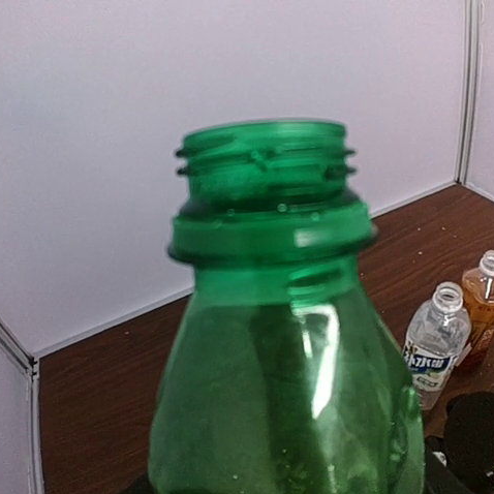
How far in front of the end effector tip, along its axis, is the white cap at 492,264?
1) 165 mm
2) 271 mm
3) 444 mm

2

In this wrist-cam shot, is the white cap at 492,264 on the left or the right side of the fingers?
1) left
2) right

2

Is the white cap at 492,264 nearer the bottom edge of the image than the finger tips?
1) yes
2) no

2

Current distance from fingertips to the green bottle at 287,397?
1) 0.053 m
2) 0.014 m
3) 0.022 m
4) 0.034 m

1

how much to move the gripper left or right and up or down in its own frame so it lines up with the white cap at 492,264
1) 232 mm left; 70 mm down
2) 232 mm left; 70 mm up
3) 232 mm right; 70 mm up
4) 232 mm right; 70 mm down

4

